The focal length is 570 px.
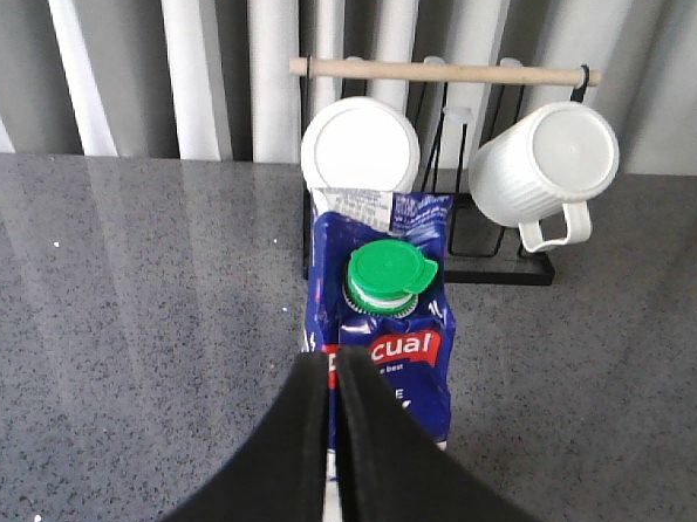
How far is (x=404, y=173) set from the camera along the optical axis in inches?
15.67

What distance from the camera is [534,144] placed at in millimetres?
407

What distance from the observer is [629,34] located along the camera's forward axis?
0.585 m

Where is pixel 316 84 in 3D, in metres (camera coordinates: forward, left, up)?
(0.569, 0.032, 0.176)

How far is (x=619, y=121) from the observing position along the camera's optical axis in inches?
25.89

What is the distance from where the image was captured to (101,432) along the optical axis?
379 millimetres

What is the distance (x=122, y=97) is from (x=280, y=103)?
0.165 meters

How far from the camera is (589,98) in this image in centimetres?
62.6

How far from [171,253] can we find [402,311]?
344mm

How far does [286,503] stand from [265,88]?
1.851 ft

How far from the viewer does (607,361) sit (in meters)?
0.452

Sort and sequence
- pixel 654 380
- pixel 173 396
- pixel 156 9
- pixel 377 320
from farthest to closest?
pixel 156 9, pixel 654 380, pixel 173 396, pixel 377 320

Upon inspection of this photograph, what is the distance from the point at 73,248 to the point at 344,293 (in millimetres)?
379

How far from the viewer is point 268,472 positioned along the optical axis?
0.071m

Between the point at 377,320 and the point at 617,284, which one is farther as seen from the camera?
the point at 617,284

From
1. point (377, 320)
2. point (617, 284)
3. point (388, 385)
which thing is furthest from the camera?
point (617, 284)

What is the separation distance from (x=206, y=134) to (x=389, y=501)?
0.597m

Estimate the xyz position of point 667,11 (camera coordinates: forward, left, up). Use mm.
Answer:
(588, -328, 258)

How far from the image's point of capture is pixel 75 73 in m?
0.573

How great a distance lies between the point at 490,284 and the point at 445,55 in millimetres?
248

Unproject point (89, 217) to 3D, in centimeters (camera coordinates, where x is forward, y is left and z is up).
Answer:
(55.1, 24.8, 4.2)

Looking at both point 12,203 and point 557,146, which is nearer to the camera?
point 557,146
